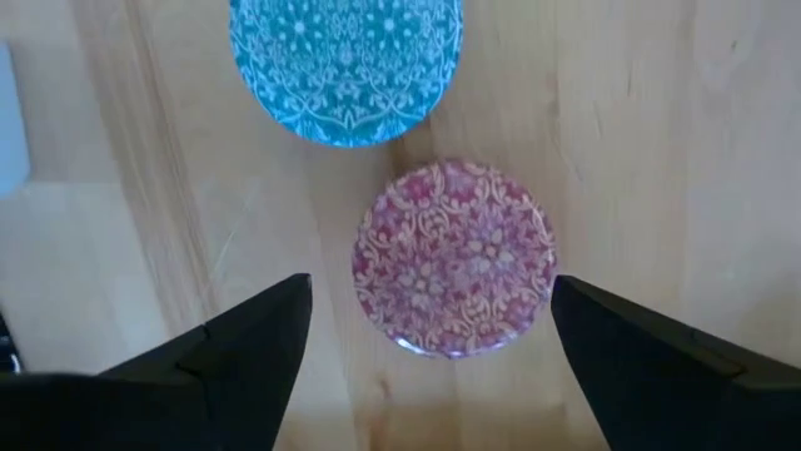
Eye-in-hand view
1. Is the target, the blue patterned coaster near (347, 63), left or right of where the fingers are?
Hmm, left.
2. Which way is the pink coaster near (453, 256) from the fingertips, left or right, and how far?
Probably 0.5cm right.
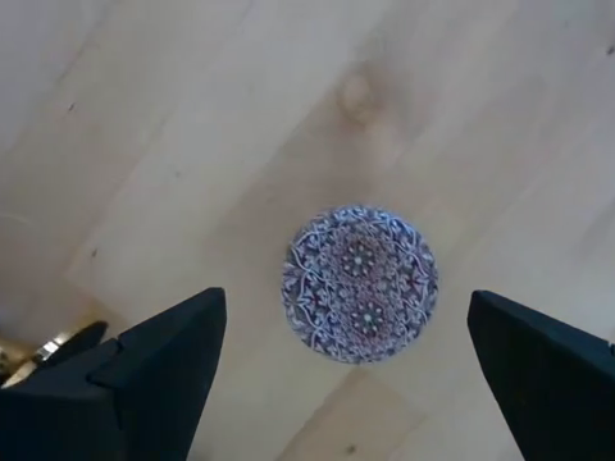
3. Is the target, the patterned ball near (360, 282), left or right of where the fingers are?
Hmm, right.
